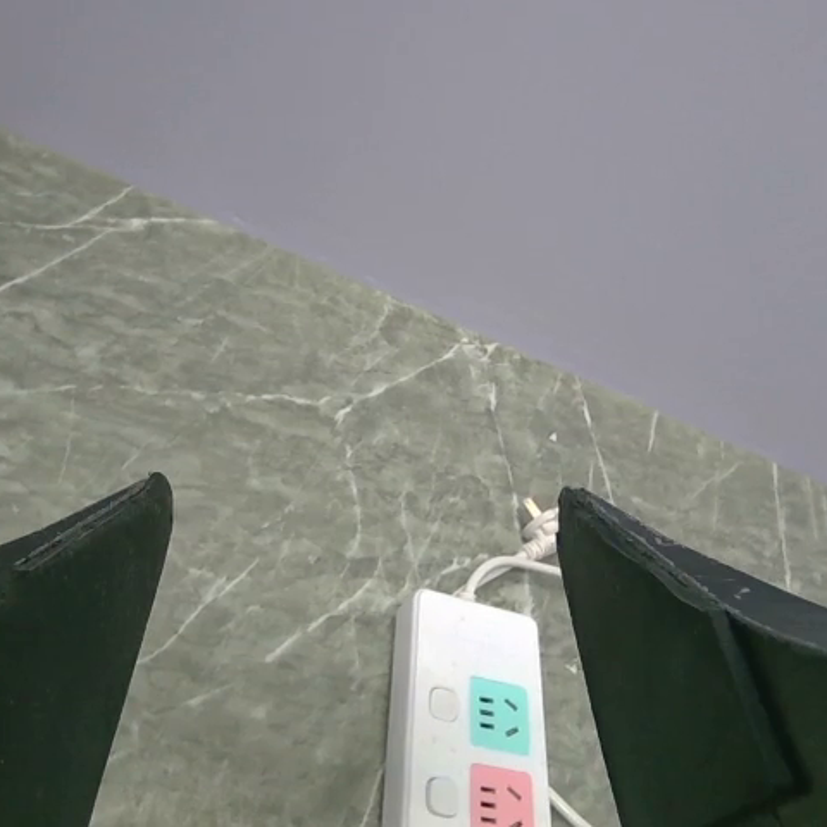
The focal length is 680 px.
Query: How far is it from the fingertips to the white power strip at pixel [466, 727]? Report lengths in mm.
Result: From the fingertips, the distance to the white power strip at pixel [466, 727] comes to 229 mm.
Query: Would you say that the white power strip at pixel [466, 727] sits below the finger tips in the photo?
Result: Yes.
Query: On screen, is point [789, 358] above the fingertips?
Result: Yes.
